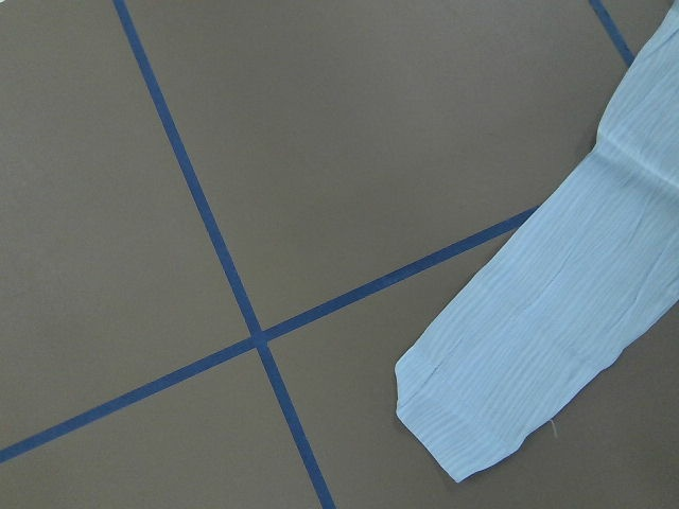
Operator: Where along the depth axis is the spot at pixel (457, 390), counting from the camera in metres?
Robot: 0.401
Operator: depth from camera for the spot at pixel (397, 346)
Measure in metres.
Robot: 0.412
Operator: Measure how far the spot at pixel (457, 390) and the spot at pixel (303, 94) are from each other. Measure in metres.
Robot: 0.291
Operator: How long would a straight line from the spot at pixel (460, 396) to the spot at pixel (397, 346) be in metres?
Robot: 0.064
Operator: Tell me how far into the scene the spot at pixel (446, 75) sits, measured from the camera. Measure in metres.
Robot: 0.446
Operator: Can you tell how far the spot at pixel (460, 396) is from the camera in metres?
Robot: 0.401
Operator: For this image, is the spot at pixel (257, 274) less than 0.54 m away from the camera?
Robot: Yes.
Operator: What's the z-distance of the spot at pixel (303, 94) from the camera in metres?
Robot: 0.449
